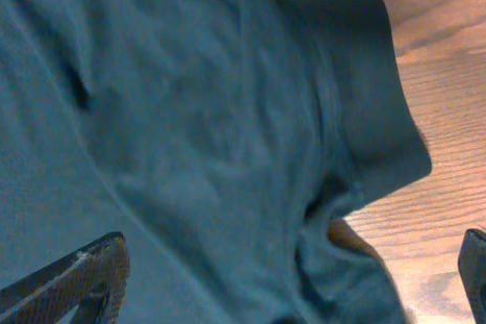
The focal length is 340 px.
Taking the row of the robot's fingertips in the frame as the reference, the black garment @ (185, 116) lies above it.
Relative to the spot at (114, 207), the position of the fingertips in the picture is lower.
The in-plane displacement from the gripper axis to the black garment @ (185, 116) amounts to 0.087 m to the left and 0.030 m down.
